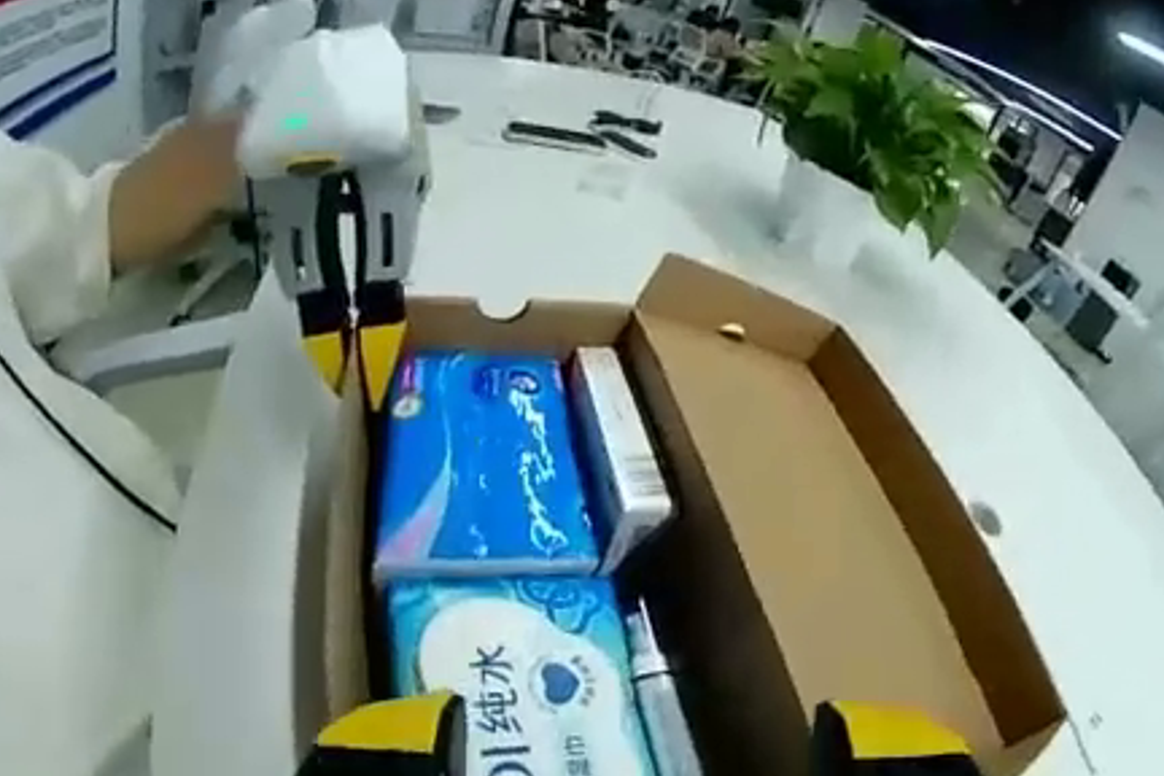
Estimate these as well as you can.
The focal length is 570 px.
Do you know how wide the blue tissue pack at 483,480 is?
Something like 0.092 metres.
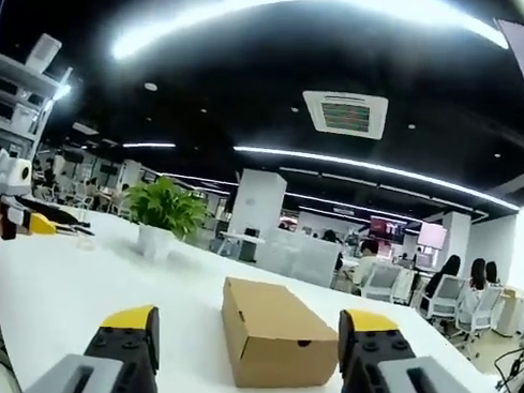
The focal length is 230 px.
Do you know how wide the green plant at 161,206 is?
Something like 0.178 metres.
